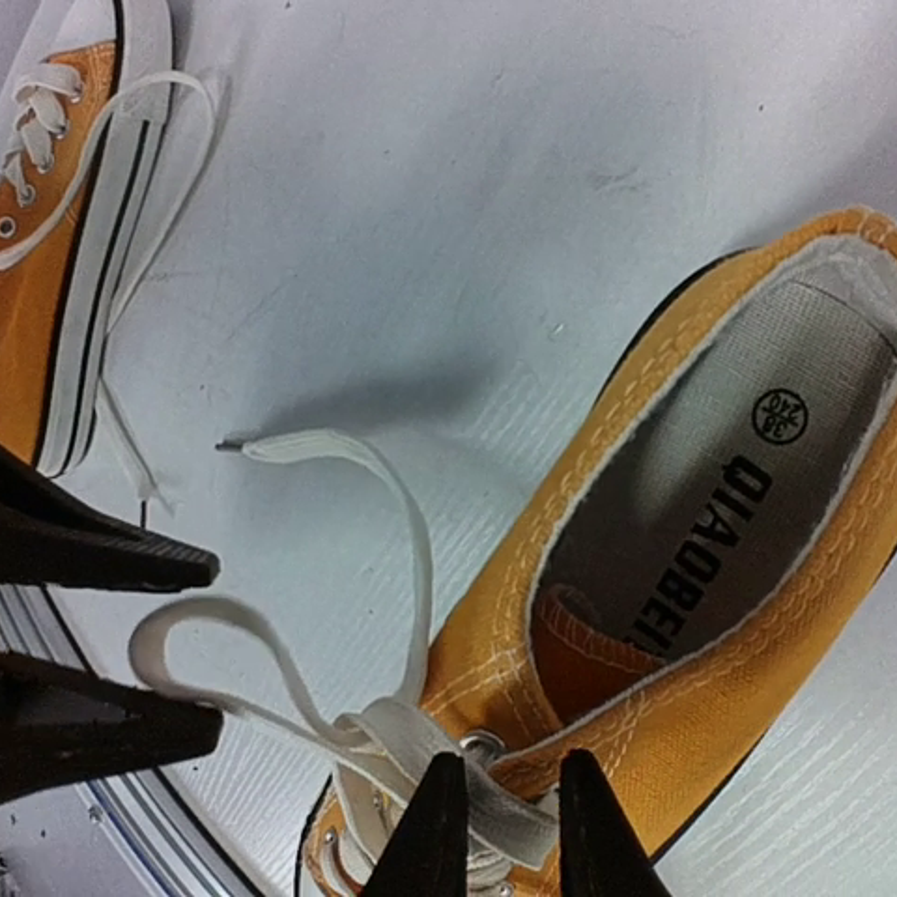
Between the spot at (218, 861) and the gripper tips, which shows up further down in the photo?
the spot at (218, 861)
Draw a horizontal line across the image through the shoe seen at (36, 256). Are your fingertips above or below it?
below
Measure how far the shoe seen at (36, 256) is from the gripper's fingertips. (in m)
0.269m
